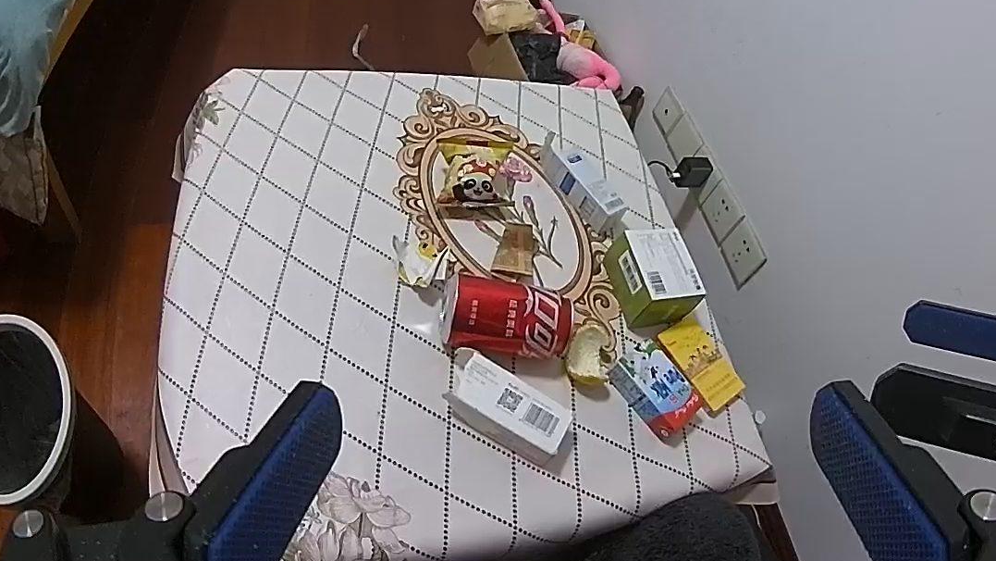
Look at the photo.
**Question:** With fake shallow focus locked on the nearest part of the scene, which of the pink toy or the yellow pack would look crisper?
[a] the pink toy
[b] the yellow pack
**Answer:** [b] the yellow pack

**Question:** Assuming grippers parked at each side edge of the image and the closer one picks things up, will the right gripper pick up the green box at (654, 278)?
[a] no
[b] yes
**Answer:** [b] yes

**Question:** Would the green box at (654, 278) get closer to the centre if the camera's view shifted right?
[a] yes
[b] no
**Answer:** [a] yes

